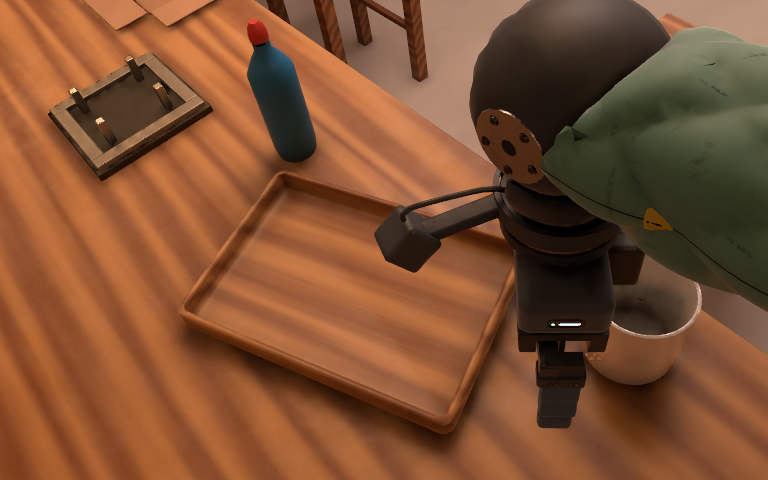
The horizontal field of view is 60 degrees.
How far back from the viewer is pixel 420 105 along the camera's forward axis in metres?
2.491

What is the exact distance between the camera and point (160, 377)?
70.0 centimetres

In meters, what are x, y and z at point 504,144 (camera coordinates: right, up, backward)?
(0.050, 0.040, -0.278)

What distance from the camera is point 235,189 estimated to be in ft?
2.775

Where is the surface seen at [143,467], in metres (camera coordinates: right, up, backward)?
(-0.233, -0.220, -0.644)

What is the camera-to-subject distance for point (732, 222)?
21.5 centimetres

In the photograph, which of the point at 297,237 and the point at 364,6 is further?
the point at 364,6

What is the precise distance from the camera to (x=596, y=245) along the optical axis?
32.3 centimetres

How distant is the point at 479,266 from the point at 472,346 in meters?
0.096

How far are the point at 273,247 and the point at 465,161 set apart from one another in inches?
10.08

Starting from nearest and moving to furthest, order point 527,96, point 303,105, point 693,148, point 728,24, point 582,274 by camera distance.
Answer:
point 693,148 → point 527,96 → point 582,274 → point 303,105 → point 728,24

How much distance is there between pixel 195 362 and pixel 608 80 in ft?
1.869

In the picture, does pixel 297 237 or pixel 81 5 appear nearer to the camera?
pixel 297 237

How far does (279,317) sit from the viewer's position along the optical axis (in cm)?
71.4

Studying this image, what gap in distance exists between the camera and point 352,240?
29.98 inches

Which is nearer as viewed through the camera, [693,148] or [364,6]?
[693,148]

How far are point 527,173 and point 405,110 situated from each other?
24.66 inches

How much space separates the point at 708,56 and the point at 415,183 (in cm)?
58.4

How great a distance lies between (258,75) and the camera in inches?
29.59

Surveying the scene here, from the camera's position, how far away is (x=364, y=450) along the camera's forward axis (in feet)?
2.046

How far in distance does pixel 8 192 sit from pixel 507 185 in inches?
32.38

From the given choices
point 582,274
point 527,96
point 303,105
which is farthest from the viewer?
point 303,105

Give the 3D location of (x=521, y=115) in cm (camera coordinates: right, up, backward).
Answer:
(5.4, 4.9, -26.0)
